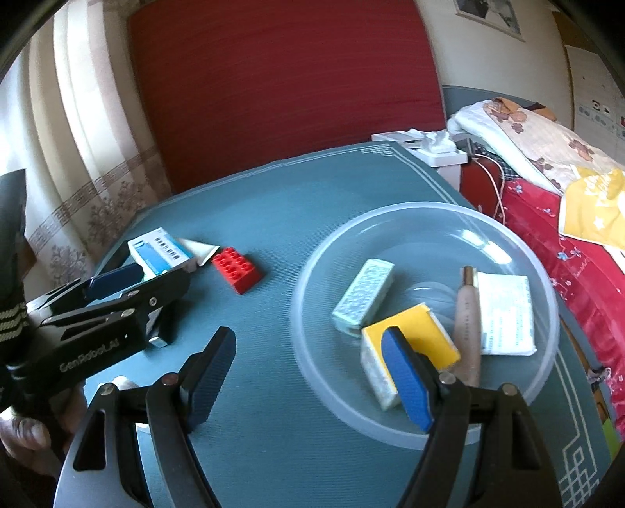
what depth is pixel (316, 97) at 100.4 centimeters
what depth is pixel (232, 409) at 16.1 centimeters
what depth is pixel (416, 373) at 7.6 centimeters
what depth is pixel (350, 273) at 23.0 centimeters
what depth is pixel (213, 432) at 14.7 centimeters
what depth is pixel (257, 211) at 38.1 centimeters
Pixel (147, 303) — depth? 11.5 centimeters
